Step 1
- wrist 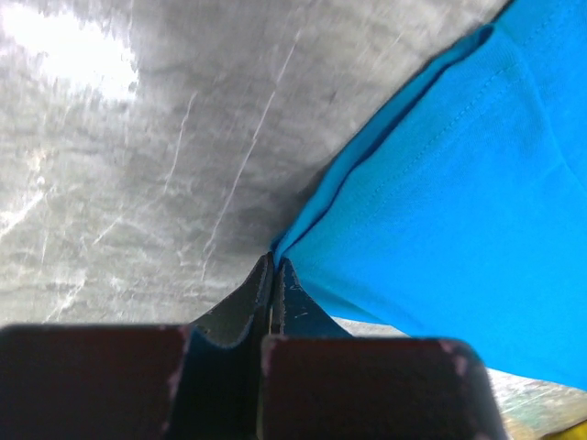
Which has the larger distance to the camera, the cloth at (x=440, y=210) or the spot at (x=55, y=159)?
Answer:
My answer is the cloth at (x=440, y=210).
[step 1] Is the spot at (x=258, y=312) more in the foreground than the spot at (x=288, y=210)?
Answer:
yes
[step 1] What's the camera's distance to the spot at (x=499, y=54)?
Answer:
Around 11.9 cm.
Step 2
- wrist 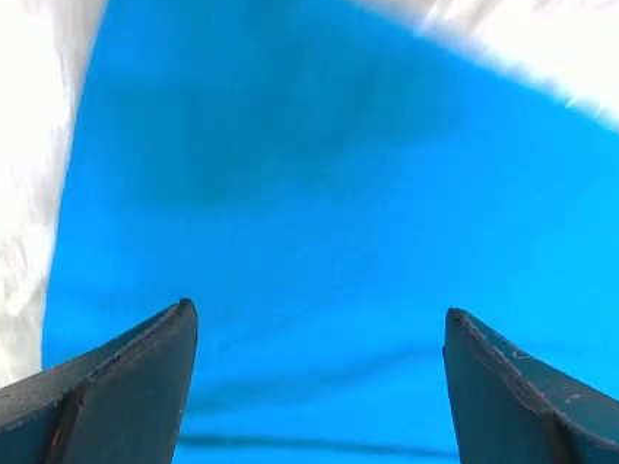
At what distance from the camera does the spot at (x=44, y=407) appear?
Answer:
Approximately 8.1 cm.
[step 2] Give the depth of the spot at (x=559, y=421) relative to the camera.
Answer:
Approximately 7.4 cm.
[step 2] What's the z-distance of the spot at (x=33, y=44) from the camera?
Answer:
I'd estimate 16.1 cm.
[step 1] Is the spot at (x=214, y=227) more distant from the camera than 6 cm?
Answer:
yes
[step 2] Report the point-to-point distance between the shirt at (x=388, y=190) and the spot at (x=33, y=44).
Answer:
Just about 12.3 cm.
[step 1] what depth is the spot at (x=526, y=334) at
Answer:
The camera is 28.2 cm from the spot at (x=526, y=334).
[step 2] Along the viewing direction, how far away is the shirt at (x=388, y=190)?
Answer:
21.4 cm, roughly.
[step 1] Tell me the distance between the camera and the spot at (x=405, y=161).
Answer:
Somewhere near 13.9 cm.
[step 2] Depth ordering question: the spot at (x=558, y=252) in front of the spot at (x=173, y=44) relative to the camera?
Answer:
no
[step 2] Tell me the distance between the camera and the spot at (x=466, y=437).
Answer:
12.1 cm or so.
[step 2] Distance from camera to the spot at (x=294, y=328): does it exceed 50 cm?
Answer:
no
